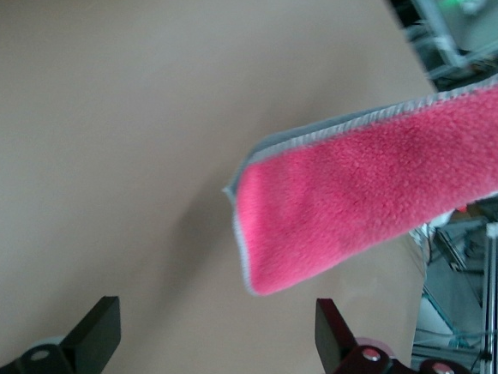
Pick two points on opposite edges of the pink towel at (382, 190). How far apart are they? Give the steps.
True size ≈ 12.0 cm
Edge pixels: (360, 114), (395, 236)
Size in the image = √((395 − 360)² + (236 − 114)²) = 127 px
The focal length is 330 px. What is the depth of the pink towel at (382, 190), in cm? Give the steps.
Distance from the camera = focal length × true size ÷ size in the image = 330 × 12.0 ÷ 127 = 31.2 cm
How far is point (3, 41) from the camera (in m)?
0.417
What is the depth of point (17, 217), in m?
0.387
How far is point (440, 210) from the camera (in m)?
0.288
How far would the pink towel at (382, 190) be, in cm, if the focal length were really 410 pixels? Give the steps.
Distance from the camera = focal length × true size ÷ size in the image = 410 × 12.0 ÷ 127 = 38.7 cm
